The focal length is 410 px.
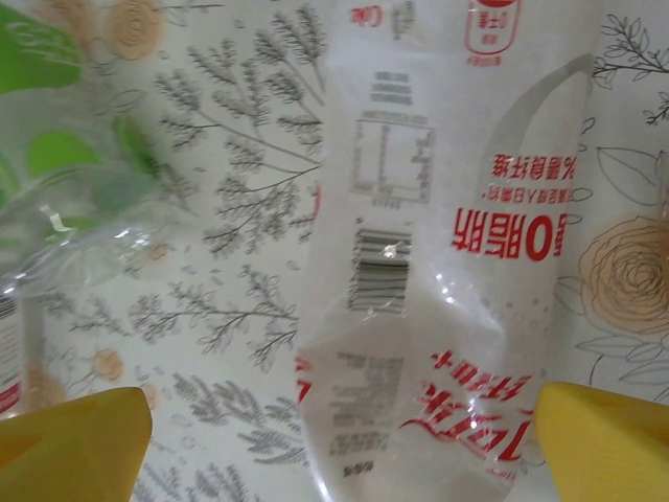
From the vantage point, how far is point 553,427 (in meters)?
0.087

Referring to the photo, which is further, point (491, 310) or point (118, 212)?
point (118, 212)

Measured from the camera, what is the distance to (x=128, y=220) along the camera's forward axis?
149 millimetres

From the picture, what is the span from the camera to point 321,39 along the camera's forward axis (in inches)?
6.00

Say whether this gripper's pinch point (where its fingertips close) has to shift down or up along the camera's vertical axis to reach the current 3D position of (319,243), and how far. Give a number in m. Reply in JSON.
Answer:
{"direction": "up", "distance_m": 0.038}

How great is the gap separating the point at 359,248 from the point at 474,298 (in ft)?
0.122

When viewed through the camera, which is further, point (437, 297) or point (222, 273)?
point (222, 273)

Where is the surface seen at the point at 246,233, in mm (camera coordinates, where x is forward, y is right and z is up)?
(173, -39, 7)

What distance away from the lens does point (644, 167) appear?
0.128 metres

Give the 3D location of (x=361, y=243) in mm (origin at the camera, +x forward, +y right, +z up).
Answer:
(126, 7, 2)

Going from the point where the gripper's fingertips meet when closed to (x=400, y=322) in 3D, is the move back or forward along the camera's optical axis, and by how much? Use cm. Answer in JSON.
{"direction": "forward", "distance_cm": 4.0}

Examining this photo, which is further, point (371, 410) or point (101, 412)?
point (371, 410)

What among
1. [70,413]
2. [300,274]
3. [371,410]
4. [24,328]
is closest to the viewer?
[70,413]

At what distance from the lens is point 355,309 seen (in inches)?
5.32

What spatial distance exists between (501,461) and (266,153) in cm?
13.9

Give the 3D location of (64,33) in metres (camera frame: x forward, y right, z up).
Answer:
(0.169, -0.114, 0.091)

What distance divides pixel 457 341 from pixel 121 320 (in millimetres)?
161

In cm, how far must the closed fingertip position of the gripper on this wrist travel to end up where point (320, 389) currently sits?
5.0

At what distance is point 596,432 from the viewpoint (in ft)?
0.241

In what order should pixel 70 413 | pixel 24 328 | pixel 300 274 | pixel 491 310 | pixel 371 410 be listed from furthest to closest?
pixel 24 328 → pixel 300 274 → pixel 371 410 → pixel 491 310 → pixel 70 413

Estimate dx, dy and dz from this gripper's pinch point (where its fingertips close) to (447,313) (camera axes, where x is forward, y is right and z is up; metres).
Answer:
(0.032, 0.033, 0.016)

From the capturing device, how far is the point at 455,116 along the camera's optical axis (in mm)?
99

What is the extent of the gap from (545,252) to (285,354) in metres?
0.111

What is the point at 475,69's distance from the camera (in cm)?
9.1

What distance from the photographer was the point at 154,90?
0.579ft

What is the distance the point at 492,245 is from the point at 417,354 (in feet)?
0.154

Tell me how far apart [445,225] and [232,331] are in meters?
0.111
